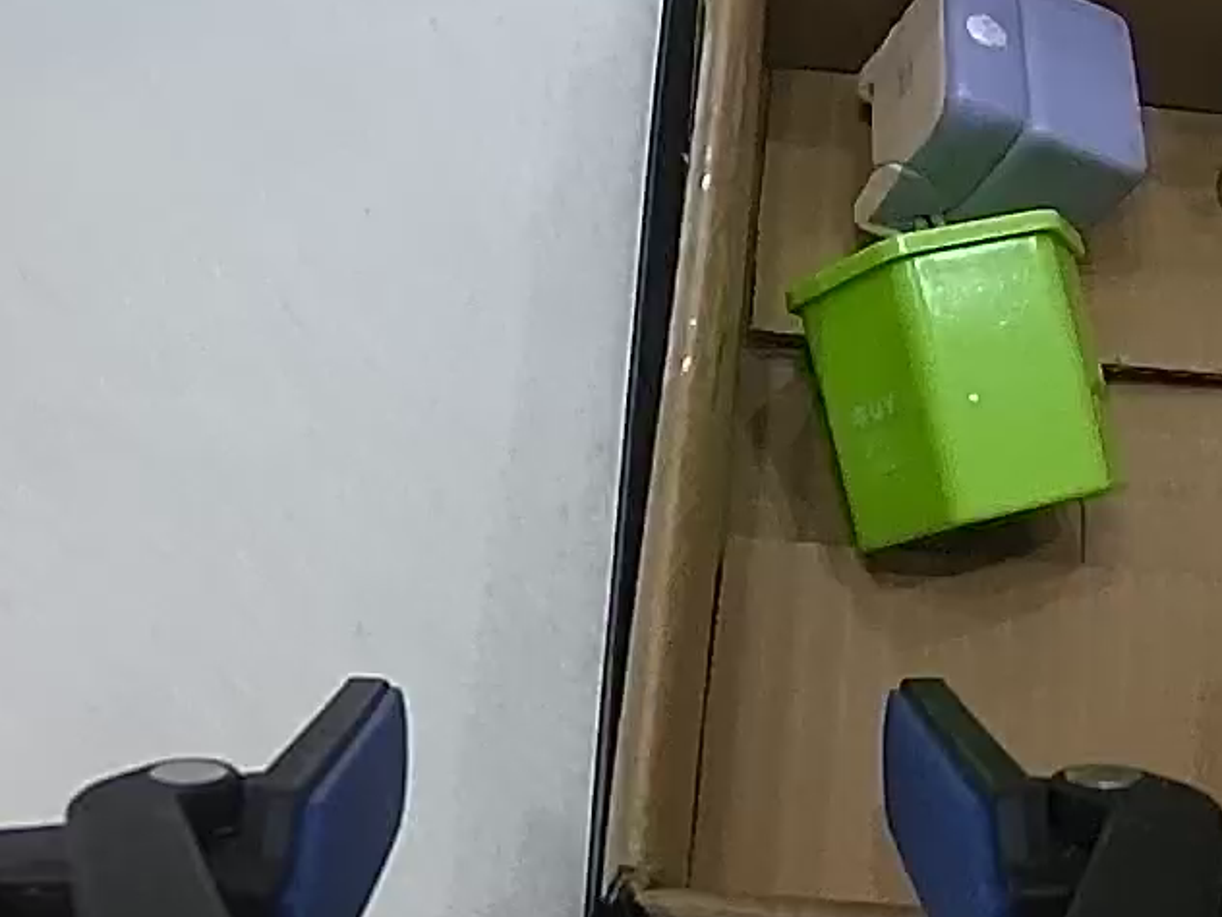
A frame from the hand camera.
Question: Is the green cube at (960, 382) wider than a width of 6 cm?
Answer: no

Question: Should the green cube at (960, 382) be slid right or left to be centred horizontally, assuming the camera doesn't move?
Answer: left

